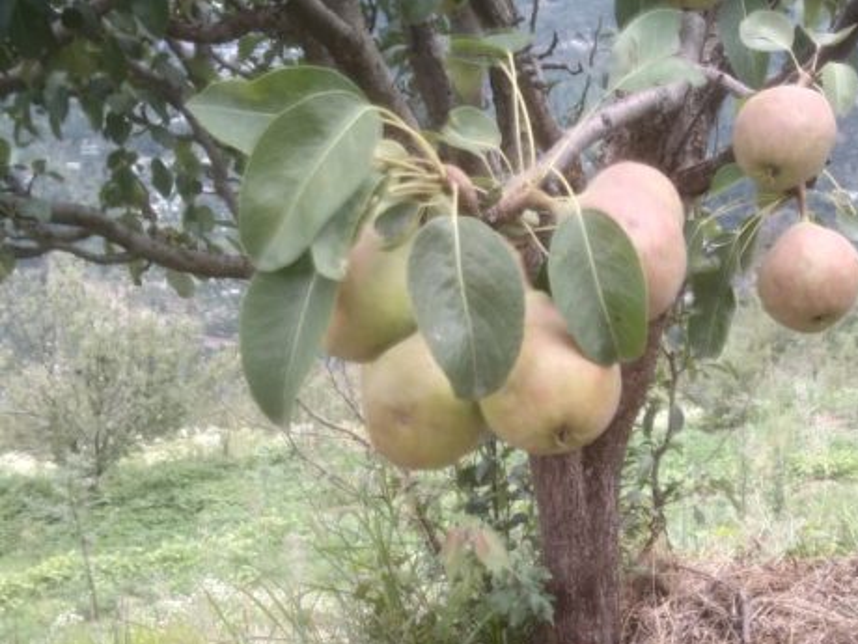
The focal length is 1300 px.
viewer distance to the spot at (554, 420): 25 inches
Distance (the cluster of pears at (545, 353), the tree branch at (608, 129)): 6 inches
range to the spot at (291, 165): 23 inches
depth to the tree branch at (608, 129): 28 inches
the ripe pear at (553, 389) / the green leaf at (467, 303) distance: 3 inches
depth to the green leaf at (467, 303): 23 inches
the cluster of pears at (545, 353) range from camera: 25 inches
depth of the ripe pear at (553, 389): 25 inches
